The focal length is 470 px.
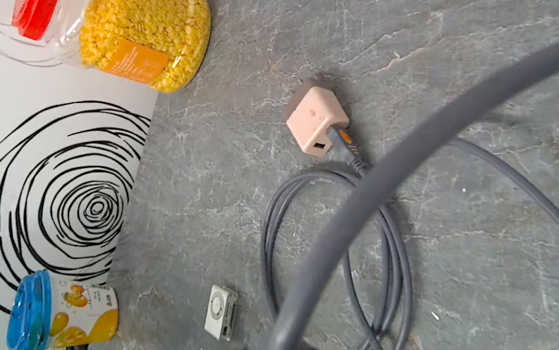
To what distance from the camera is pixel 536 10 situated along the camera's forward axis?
0.269 meters

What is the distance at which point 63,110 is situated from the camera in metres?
0.670

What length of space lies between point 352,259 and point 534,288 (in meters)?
0.125

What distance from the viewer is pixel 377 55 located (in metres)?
0.360

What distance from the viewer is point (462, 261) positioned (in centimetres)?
28.8

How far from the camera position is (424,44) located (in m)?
0.326

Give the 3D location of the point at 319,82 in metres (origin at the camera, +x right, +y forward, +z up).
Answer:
(0.034, 0.406, 0.077)

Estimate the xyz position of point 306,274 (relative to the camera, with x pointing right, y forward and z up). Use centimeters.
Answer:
(0.5, 8.7, -1.6)

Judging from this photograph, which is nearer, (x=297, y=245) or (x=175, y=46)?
(x=297, y=245)

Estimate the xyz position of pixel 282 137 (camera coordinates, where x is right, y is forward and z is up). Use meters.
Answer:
(0.002, 0.437, 0.035)

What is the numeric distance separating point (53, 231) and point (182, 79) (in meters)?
0.308

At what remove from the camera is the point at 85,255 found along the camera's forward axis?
0.741 meters

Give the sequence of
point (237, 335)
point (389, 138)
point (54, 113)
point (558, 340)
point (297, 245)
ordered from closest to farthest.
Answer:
1. point (558, 340)
2. point (389, 138)
3. point (297, 245)
4. point (237, 335)
5. point (54, 113)

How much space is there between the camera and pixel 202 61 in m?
0.579

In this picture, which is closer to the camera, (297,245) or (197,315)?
(297,245)

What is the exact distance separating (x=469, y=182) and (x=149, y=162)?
0.470 metres

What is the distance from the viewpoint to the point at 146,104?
738 millimetres

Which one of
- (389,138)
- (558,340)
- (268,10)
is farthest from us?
(268,10)

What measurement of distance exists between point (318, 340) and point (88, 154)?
18.99 inches

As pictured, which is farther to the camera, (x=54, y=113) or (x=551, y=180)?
(x=54, y=113)

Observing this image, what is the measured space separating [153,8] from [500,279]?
0.435 metres

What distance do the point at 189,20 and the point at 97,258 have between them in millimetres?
395

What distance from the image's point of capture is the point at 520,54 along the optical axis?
10.74 inches
